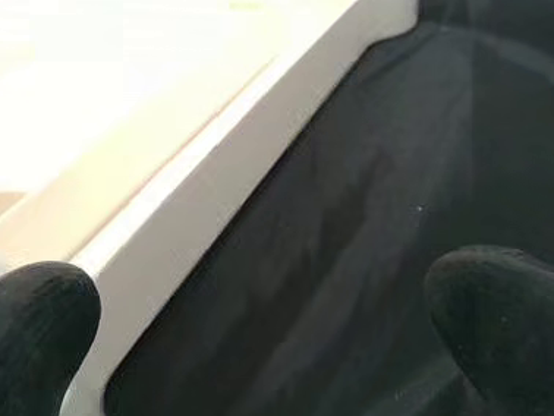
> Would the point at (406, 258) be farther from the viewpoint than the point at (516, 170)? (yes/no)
No.
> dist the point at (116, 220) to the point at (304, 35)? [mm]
Straight line: 161 mm.
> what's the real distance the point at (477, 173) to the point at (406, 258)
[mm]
It's about 52 mm.
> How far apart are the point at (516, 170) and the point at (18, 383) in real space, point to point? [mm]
Looks like 195 mm.
